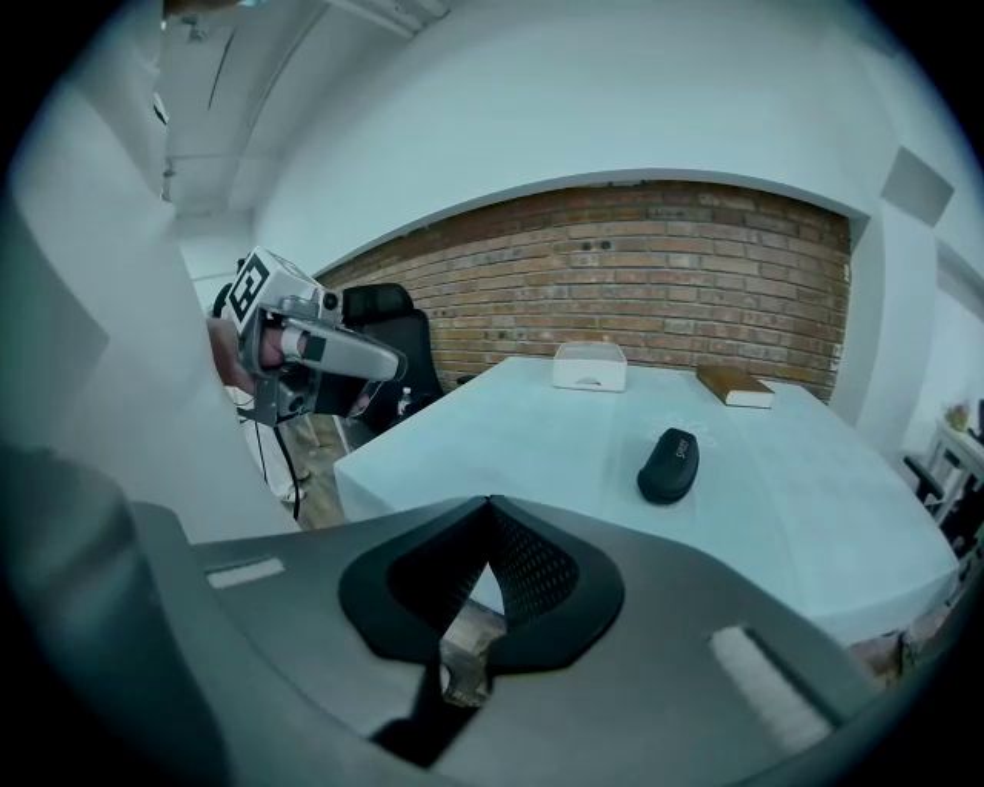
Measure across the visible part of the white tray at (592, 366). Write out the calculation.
Actual size ≈ 19.8 cm
Opposite edges: (553, 362), (625, 368)
Apparent size = √((625 - 553)² + (368 - 362)²) = 72 px
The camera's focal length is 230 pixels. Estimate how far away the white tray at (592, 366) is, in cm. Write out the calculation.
Depth = focal length × actual size / apparent size = 230 × 19.8 / 72 = 63.2 cm
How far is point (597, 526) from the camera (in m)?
0.077
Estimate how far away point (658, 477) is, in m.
0.250
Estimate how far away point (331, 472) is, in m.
1.419
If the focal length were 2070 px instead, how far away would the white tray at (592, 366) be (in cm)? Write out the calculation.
Depth = focal length × actual size / apparent size = 2070 × 19.8 / 72 = 569.2 cm
